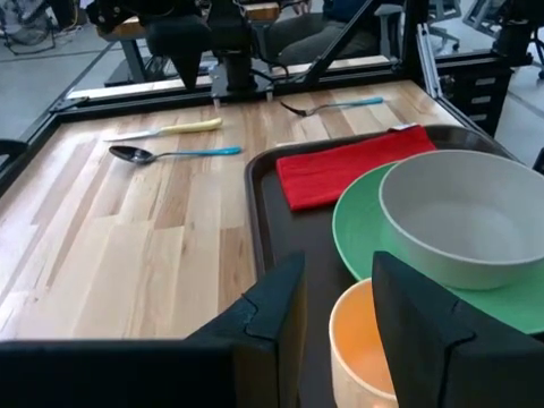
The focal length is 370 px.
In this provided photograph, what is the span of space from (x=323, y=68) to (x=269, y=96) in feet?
0.418

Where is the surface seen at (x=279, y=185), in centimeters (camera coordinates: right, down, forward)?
(1.1, -2.6, 51.3)

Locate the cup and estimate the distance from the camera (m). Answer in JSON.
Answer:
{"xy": [359, 341], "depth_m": 0.271}

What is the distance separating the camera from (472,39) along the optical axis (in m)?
2.844

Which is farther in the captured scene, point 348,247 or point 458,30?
point 458,30

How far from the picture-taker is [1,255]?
0.471m

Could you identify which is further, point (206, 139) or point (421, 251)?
point (206, 139)

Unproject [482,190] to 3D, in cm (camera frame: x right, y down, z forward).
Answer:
(23.4, -1.5, 38.7)

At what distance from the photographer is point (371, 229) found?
0.402 metres

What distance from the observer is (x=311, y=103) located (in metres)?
0.726

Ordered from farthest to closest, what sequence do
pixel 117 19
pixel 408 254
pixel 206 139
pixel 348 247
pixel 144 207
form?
pixel 206 139 → pixel 144 207 → pixel 117 19 → pixel 348 247 → pixel 408 254

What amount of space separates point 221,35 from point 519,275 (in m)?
0.614

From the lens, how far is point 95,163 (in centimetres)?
63.0

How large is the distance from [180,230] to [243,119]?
31.1cm

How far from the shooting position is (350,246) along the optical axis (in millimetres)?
369

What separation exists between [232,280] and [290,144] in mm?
289

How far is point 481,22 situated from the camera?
98.77 inches

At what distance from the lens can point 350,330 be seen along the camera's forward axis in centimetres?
25.6
